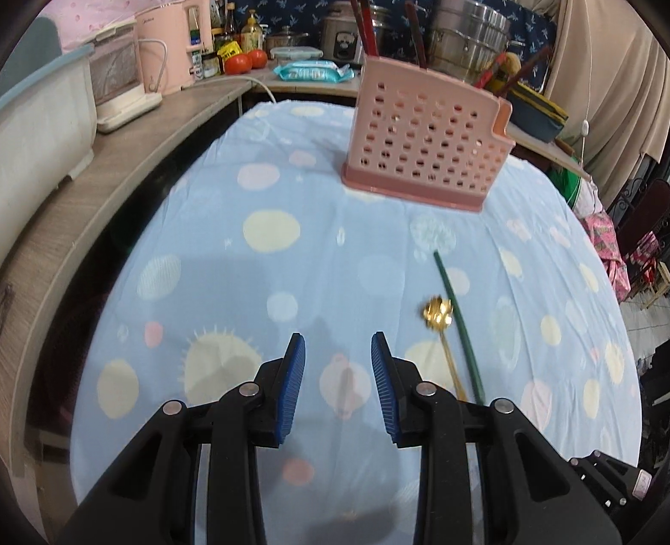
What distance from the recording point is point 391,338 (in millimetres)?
185

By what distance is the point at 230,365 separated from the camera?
158mm

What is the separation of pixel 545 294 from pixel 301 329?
0.869 ft

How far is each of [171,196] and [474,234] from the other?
345 mm

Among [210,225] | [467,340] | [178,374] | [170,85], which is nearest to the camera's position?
[178,374]

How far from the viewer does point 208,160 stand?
28.9 centimetres

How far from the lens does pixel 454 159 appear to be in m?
0.244

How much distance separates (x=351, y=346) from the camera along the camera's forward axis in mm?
179

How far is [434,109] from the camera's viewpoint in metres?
0.199

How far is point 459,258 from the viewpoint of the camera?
0.238 meters

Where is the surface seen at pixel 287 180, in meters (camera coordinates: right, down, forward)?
(-0.052, -0.101, 0.274)

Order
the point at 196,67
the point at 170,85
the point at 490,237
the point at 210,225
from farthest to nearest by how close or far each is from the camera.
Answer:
the point at 196,67
the point at 170,85
the point at 490,237
the point at 210,225

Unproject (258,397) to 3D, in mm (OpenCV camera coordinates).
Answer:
(-24, 39, 73)

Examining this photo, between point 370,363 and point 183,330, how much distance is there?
0.452 ft

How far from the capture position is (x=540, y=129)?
0.539m

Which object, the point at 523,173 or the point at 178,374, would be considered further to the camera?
the point at 523,173

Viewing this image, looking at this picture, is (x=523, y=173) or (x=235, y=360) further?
(x=523, y=173)

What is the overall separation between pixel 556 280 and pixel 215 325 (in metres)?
0.367

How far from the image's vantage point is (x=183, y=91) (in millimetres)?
408

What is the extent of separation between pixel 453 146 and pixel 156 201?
34.7cm

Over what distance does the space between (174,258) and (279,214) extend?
10.8 cm

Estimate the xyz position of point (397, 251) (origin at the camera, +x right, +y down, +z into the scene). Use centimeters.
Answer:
(5.7, -1.9, 23.4)
